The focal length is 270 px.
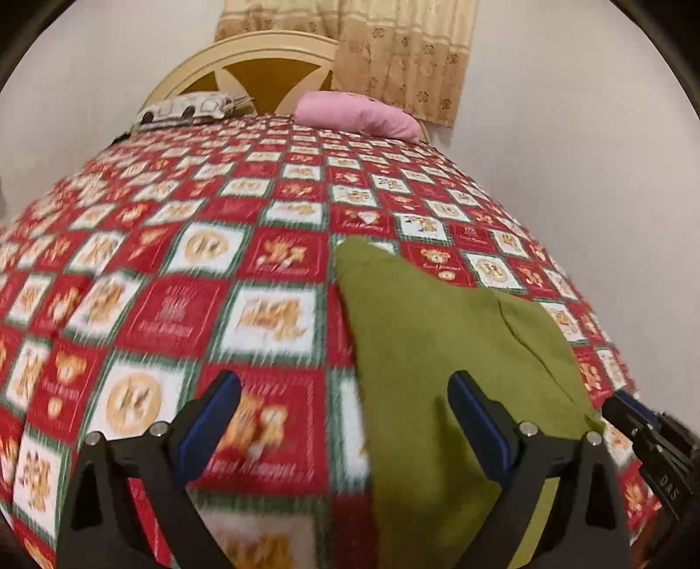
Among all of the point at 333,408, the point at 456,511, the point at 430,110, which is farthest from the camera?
the point at 430,110

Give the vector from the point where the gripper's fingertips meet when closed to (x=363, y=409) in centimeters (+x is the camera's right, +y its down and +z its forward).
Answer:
(1.5, 4.1, 4.4)

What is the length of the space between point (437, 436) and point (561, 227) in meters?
1.551

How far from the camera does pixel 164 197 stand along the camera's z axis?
0.367 m

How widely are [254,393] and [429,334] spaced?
12.8cm

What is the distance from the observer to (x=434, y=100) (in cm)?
120.0

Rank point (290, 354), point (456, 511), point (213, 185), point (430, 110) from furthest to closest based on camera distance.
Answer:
point (430, 110) → point (213, 185) → point (290, 354) → point (456, 511)

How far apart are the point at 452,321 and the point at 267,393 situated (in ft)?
0.482

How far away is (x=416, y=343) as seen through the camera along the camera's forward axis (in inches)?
6.90

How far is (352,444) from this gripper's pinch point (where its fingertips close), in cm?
6.4

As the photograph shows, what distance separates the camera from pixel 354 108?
894 mm

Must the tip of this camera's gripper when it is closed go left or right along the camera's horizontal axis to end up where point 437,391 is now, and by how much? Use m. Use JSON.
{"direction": "right", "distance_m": 0.058}

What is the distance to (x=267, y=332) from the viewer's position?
8.34 inches

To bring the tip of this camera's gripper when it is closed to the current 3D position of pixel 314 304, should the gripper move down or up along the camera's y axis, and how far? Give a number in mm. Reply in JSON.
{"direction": "up", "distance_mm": 31}

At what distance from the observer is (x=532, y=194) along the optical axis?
4.011ft

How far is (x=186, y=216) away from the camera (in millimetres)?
318

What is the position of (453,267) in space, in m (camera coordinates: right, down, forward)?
(0.147, -0.043, 0.333)

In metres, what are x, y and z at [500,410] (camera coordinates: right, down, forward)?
(0.059, 0.041, 0.081)

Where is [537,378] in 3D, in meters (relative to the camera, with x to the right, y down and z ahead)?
(0.155, 0.063, 0.165)

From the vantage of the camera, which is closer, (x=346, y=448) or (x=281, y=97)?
(x=346, y=448)

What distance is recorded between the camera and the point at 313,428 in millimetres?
161

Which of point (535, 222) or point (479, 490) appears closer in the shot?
point (479, 490)

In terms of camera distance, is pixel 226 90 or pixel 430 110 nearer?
pixel 226 90

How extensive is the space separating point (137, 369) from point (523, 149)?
1.929 meters

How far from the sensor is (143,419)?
5.32 inches

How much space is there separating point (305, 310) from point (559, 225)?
154.6 cm

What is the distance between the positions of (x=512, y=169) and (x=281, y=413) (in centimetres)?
187.6
